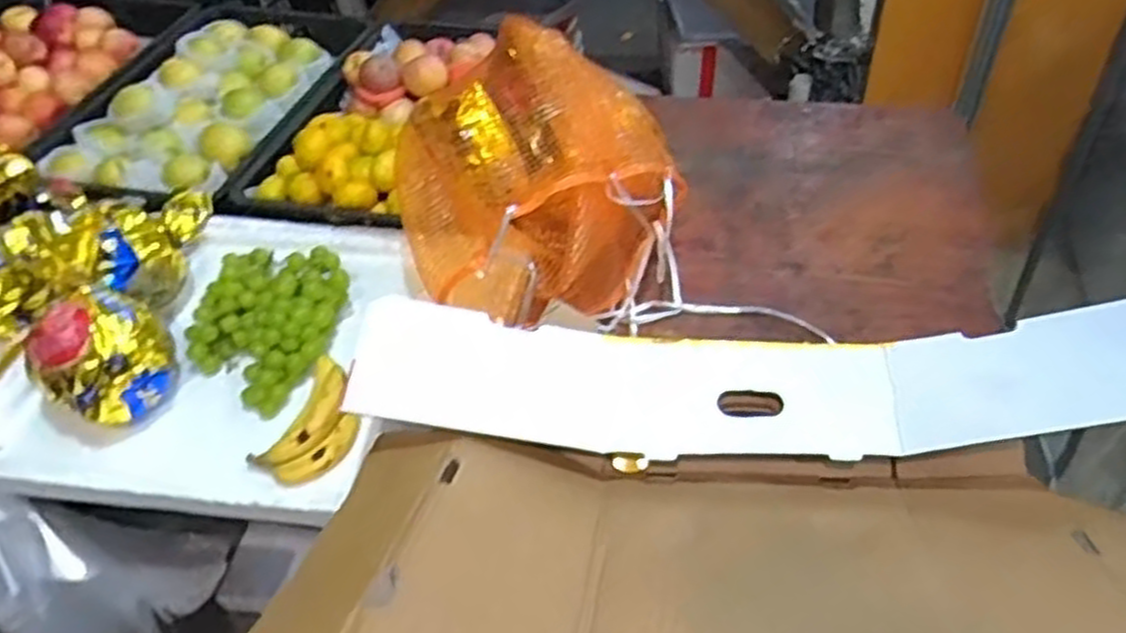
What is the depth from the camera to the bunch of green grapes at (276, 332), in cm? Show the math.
Opposite edges: (333, 250), (245, 408)
Physical size parallel to the image plane ≈ 23.2 cm
Size in the image = sqrt((333 - 245)^2 + (408 - 250)^2) = 181 px
Focal length ≈ 790 px
Distance = focal length * physical size / size in the image = 790 * 23.2 / 181 = 101.3 cm
